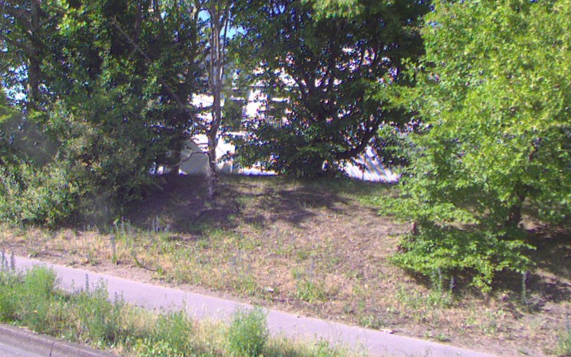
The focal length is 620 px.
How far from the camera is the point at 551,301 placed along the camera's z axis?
10083 millimetres

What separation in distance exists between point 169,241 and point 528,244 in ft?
21.2

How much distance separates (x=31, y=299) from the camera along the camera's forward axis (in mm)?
6402

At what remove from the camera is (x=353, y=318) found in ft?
30.4

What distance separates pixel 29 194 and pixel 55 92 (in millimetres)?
3106

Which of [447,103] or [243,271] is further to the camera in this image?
[447,103]

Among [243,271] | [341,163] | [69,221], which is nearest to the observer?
[243,271]

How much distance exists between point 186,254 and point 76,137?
4473mm

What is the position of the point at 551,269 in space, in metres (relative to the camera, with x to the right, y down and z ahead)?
(4.18, 1.43, 10.92)

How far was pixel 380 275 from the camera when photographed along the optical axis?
429 inches

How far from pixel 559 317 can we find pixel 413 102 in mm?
4359

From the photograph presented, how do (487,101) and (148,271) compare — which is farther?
(148,271)

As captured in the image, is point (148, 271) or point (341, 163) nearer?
point (148, 271)

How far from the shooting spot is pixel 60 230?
13.1 meters

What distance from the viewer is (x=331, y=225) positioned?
1288 cm

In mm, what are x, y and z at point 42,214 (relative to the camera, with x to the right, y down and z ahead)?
(-5406, 748, 13236)

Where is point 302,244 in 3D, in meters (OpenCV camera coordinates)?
(0.29, 1.22, 12.23)

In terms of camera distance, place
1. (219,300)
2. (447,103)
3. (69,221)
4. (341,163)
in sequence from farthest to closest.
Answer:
(341,163) > (69,221) > (447,103) > (219,300)

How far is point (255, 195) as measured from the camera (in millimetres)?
14674

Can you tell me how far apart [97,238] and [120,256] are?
1378mm

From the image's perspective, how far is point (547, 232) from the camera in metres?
12.1

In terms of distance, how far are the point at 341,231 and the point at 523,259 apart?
11.6 feet

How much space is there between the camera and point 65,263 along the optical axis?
11.2 m
